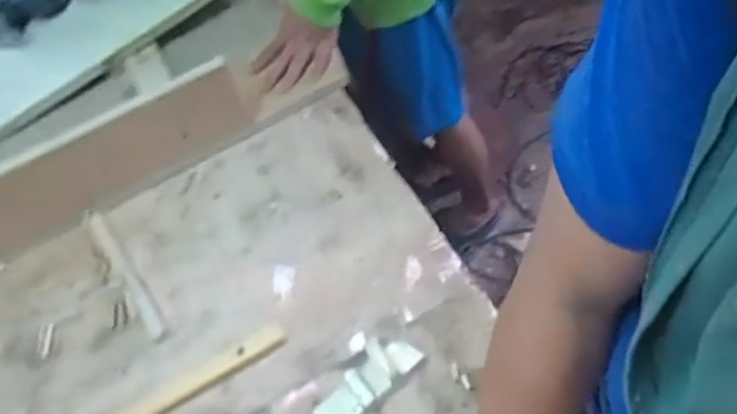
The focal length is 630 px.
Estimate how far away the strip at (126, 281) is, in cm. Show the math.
Edges: (90, 214), (164, 338)
Physical span ≈ 18.2 cm
Span in pixels = √((164 − 90)² + (338 − 214)²) = 144 px
Distance from the camera = focal length × physical span / span in pixels = 630 × 18.2 / 144 = 79.6 cm
